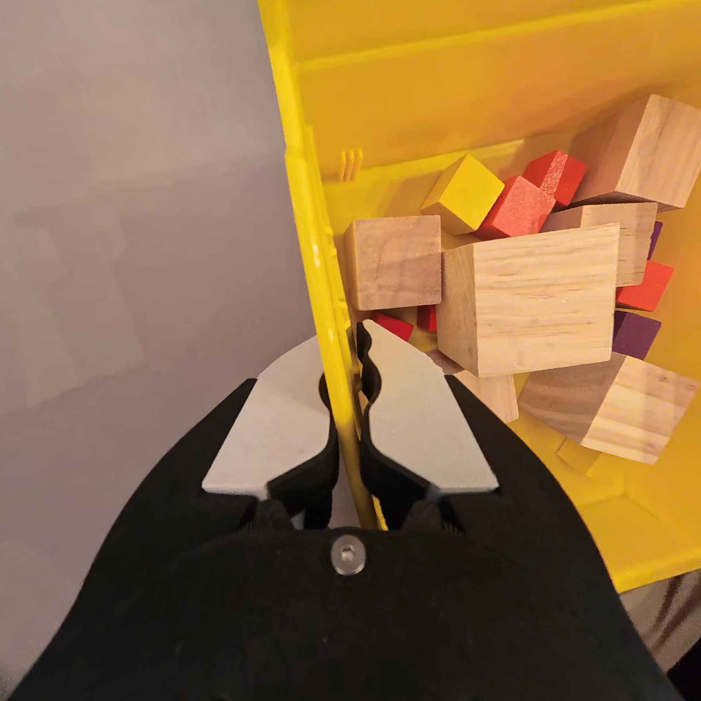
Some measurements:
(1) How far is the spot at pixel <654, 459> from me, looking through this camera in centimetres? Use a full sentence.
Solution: The depth of the spot at pixel <654, 459> is 16.1 cm.
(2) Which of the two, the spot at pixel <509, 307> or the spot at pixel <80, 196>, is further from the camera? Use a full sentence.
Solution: Between the spot at pixel <509, 307> and the spot at pixel <80, 196>, the one lying at greater depth is the spot at pixel <80, 196>.
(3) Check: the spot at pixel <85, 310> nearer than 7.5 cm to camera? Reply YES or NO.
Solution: NO.
